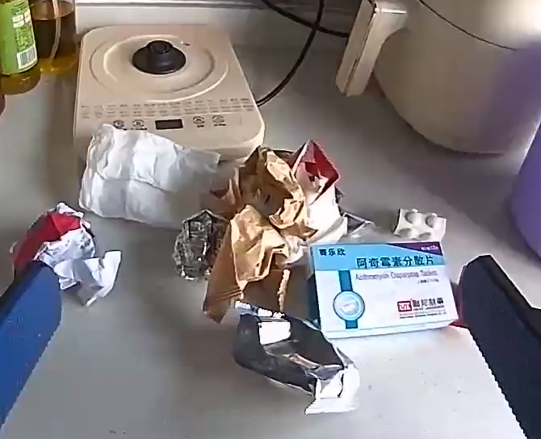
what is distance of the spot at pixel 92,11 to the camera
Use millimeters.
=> 509 mm
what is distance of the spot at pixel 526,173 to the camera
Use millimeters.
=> 411 mm
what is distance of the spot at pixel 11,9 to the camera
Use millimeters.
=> 388 mm
